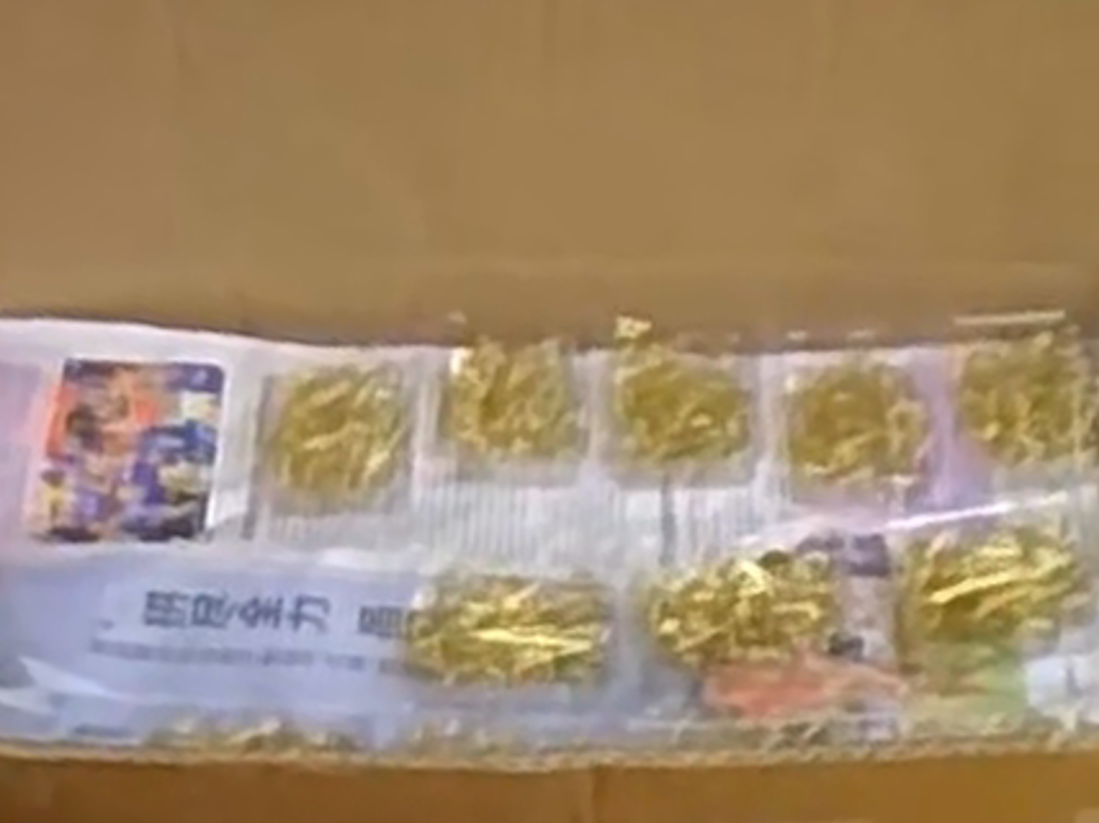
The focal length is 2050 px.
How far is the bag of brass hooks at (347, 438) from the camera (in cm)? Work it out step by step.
Endpoints: (337, 360), (337, 515)
Real size ≈ 5.9 cm
Size in the image = 515 - 360 = 155 px
Distance = focal length * real size / size in the image = 2050 * 5.9 / 155 = 78.0 cm
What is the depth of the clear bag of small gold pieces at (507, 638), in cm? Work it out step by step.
Endpoints: (403, 629), (613, 634)
Real size ≈ 7.4 cm
Size in the image = sqrt((613 - 403)^2 + (634 - 629)^2) = 210 px
Distance = focal length * real size / size in the image = 2050 * 7.4 / 210 = 72.2 cm
